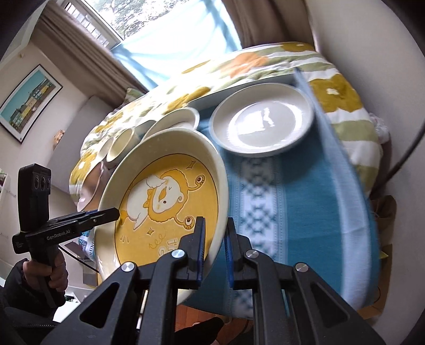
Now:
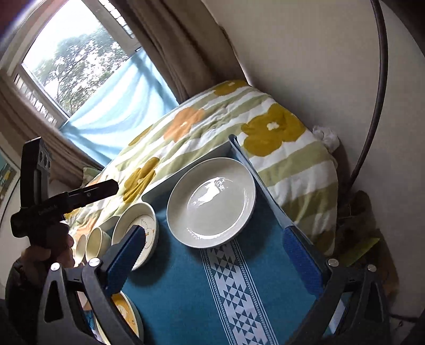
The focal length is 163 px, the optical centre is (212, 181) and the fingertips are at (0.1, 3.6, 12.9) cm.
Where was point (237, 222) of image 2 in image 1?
[284, 141]
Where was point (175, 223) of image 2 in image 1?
[218, 129]
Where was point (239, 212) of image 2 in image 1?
[289, 133]
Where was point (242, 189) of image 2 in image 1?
[298, 114]
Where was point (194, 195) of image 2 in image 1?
[244, 110]
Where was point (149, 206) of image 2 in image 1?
[193, 112]
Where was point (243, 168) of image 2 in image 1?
[302, 99]
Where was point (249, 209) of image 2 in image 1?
[301, 131]
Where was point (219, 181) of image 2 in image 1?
[272, 104]
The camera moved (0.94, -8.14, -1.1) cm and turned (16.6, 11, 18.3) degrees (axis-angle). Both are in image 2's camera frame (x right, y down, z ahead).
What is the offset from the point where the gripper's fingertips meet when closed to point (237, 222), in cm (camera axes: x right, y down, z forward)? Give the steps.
Same point in image 1: (284, 141)
Lens distortion: too large to triangulate
Depth ≈ 24.7 cm
Right of the camera ≈ 3.9 cm
Down from the camera ≈ 6.5 cm
From the fingertips = (right, down, depth) − fingertips = (3.9, 6.5, 24.7) − (0.1, 3.6, 12.9) = (3.8, 2.9, 11.8) cm
Between the fingers? no
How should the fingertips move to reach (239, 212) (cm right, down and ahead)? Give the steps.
Same point in image 1: (289, 133)
Lens distortion: too large to triangulate
Depth ≈ 25.7 cm
Right of the camera ≈ 4.4 cm
Down from the camera ≈ 5.1 cm
From the fingertips = (right, down, depth) − fingertips = (4.4, 5.1, 25.7) − (0.1, 3.6, 12.9) = (4.3, 1.5, 12.8) cm
Between the fingers? no
